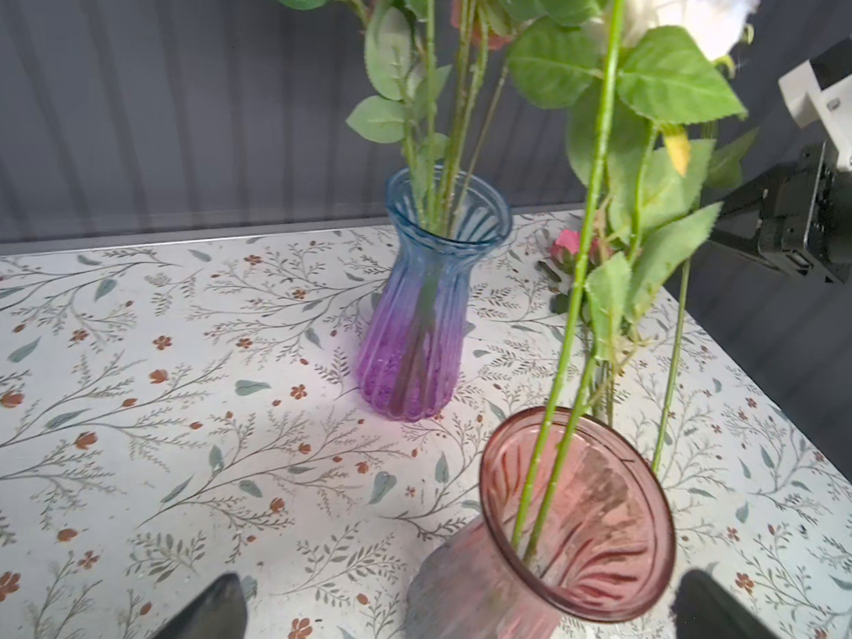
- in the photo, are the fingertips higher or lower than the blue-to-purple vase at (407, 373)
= Lower
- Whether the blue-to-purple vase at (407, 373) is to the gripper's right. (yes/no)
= No
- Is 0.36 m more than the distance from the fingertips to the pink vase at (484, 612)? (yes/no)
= Yes
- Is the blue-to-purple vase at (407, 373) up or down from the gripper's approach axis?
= down
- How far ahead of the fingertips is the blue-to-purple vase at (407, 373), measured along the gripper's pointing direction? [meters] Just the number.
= 0.302
